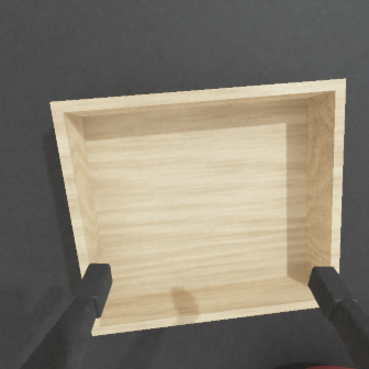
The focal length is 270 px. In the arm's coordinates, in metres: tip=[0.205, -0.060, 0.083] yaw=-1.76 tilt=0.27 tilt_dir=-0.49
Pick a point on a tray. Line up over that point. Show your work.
Tray: pixel (204, 197)
Where the gripper would land: (189, 209)
Gap right in the picture ≈ 0.012 m
Gap up in the picture ≈ 0.008 m
Picture right, in the arm's axes = (cos(yaw), sin(yaw)) = (cos(-1.76), sin(-1.76)) = (-0.188, -0.982)
Picture up, in the arm's axes = (-sin(yaw), cos(yaw)) = (0.982, -0.188)
Move = gap right × picture right + gap up × picture up = 0.012 × (-0.188, -0.982) + 0.008 × (0.982, -0.188) = (0.006, -0.013) m
New position = tip + move = (0.205, -0.060) + (0.006, -0.013) = (0.211, -0.073) m
Length of the move = √(0.006² + (-0.013)²) = 0.014 m
Lined up to begin with (within 0.02 m)? 0.014 < 0.02, so yes
